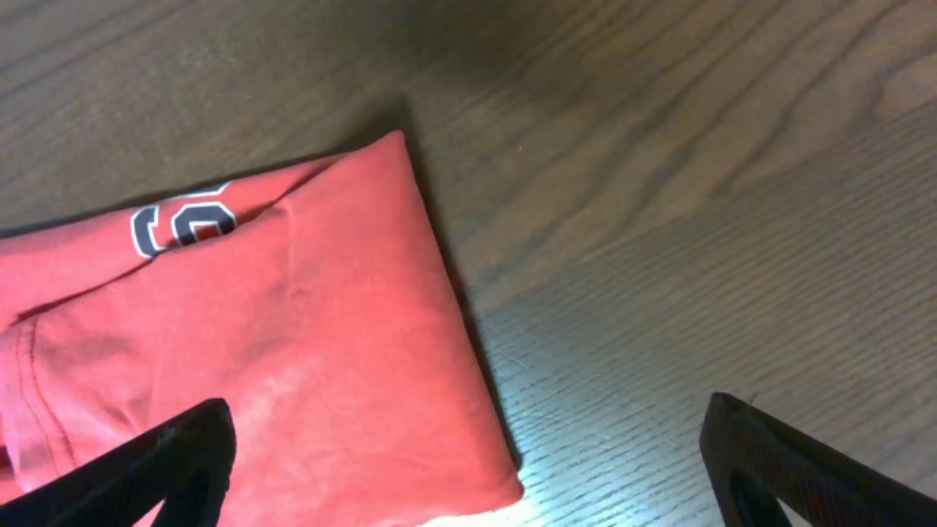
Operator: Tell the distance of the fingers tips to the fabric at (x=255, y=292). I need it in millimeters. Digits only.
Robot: 145
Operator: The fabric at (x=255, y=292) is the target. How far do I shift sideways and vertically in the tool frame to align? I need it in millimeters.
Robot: left: 91; down: 27
